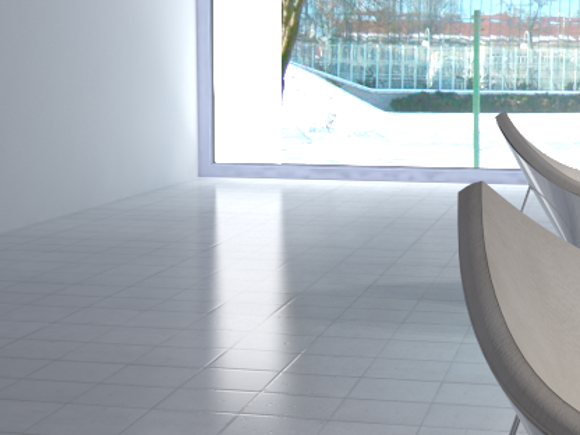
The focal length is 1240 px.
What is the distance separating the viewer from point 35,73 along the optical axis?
7.38 m

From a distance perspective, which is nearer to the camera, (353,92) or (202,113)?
(202,113)

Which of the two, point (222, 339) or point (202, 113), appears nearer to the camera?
point (222, 339)

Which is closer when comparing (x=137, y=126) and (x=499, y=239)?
(x=499, y=239)

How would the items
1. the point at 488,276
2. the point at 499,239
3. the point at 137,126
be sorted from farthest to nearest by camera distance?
the point at 137,126 > the point at 499,239 > the point at 488,276

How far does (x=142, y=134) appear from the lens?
9.11m

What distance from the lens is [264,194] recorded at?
29.6 ft

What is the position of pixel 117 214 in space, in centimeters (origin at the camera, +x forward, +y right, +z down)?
(785, -108, -2)

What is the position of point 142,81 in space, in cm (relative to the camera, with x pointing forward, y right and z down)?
(909, -106, -98)

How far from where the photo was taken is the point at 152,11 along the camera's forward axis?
9254 millimetres

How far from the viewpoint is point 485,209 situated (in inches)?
77.5

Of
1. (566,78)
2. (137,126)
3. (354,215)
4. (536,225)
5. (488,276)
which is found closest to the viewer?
(488,276)

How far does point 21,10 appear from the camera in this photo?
23.6 feet

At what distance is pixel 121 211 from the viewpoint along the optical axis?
26.2 ft

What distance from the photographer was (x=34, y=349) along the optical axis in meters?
4.15

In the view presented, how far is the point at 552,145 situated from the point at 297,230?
4.89 m

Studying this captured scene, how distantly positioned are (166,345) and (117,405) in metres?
0.75

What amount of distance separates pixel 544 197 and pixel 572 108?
6741mm

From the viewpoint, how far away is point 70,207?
25.9 ft

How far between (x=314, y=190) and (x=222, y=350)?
525 centimetres

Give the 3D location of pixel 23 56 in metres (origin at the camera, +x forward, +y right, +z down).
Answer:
(7.22, -1.53, -0.92)

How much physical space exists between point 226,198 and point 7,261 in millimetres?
2913

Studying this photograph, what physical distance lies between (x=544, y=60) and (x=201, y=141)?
3.25 m
